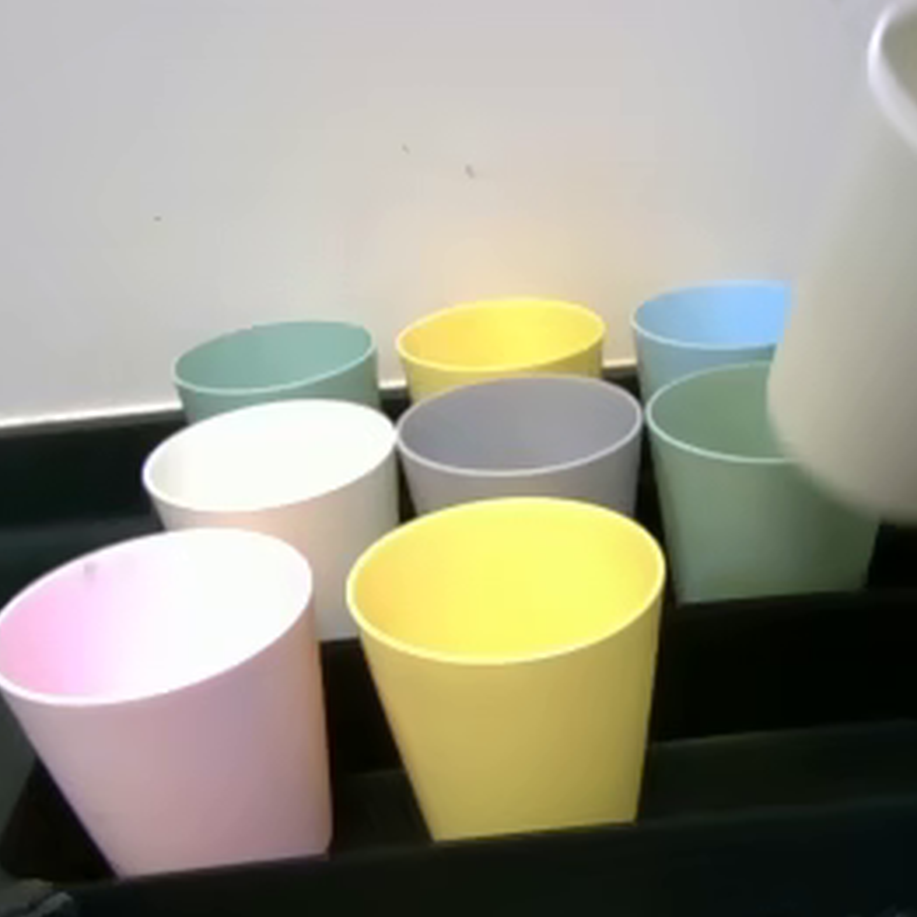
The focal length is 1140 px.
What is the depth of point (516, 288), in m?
0.463
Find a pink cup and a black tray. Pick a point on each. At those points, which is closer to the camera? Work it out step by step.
Pink cup: pixel (159, 694), depth ≈ 23.7 cm
Black tray: pixel (869, 817), depth ≈ 26.1 cm
Depths: 23.7 < 26.1
Answer: pink cup
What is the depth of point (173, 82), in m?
0.424
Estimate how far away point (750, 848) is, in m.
0.265
